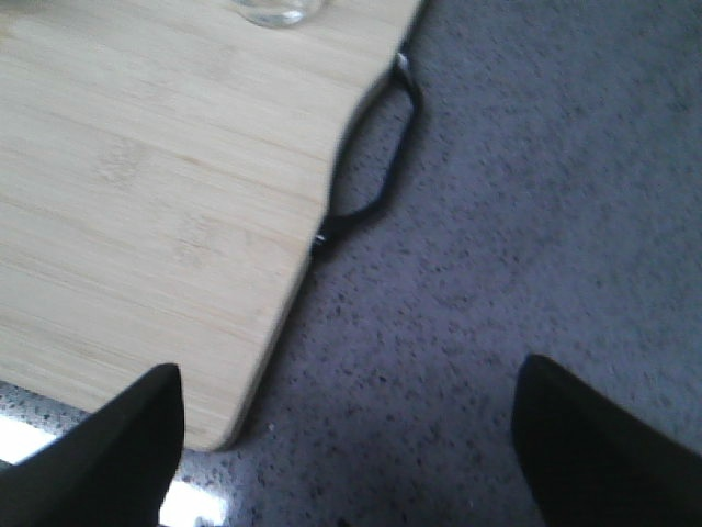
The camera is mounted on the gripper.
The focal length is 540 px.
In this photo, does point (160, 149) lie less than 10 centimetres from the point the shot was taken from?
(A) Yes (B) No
(B)
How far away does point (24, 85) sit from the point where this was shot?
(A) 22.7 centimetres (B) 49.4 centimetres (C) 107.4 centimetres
(A)
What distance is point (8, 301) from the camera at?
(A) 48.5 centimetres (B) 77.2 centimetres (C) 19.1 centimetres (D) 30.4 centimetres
(C)
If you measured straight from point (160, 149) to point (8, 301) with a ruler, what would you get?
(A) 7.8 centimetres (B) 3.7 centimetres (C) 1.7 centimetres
(A)
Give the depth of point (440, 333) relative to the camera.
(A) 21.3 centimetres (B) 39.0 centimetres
(A)
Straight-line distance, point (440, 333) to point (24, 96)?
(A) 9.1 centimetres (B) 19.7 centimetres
(B)
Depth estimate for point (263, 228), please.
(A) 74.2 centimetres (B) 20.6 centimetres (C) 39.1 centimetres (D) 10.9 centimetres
(B)
